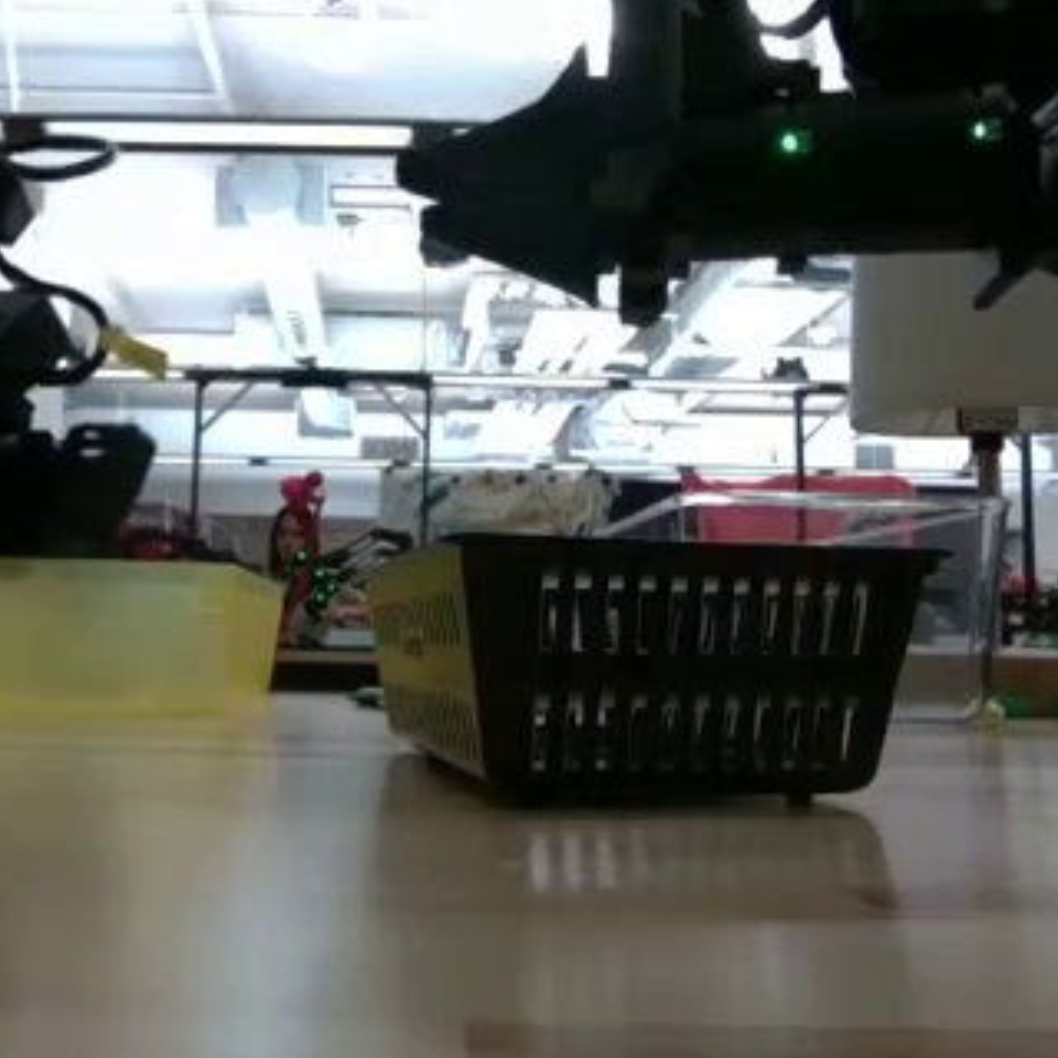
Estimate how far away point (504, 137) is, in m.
0.378
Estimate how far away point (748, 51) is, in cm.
37.3
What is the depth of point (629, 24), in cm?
31.1
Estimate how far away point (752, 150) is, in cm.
36.4
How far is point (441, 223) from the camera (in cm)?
43.8
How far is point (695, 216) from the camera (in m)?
0.375
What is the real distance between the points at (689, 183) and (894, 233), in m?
0.072
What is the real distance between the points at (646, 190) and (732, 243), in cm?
6.8
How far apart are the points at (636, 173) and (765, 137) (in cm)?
7.6
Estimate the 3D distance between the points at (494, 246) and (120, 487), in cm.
17.9
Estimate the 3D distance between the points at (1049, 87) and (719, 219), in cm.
11.9
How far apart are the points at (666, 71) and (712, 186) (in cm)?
7.0
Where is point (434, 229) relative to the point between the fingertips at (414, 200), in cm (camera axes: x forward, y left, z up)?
1.8, -0.9, -0.7
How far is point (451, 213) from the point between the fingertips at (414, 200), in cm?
2.3
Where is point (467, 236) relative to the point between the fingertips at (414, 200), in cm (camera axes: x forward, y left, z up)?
1.5, -2.2, -1.0
